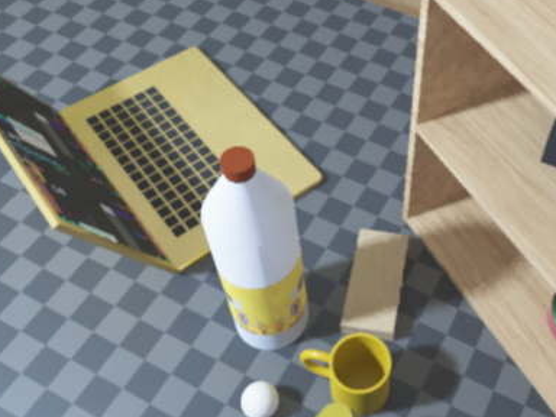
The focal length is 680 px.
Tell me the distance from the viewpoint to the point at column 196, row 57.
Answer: 112.3 cm.
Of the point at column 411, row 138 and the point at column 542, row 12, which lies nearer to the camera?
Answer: The point at column 542, row 12.
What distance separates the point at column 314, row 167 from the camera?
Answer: 99.1 cm.
